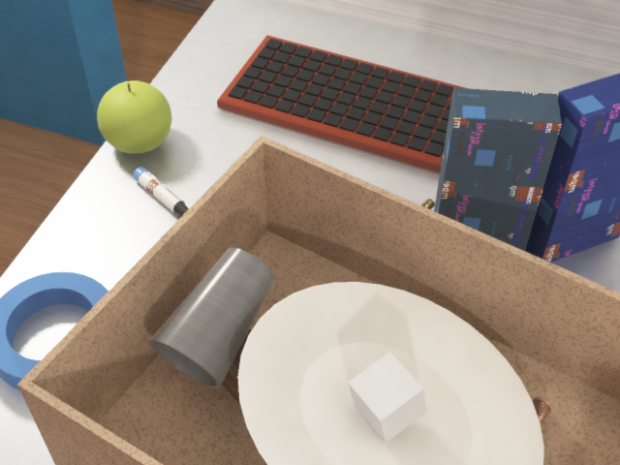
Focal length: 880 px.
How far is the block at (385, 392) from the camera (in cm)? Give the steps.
Physical span ≈ 5.2 cm
Edges: (367, 368), (409, 424)
Span in the image = √((409 − 367)² + (424 − 368)²) = 70 px
Distance from the camera = focal length × physical span ÷ span in the image = 880 × 5.2 ÷ 70 = 65.4 cm
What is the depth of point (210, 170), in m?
0.921
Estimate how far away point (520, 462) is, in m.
0.654
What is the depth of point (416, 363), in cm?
71.3
